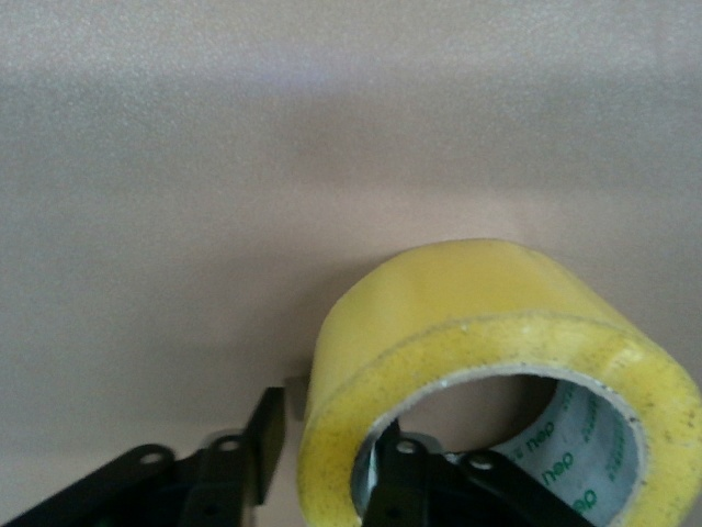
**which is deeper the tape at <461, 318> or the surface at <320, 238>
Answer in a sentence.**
The more distant is the surface at <320, 238>.

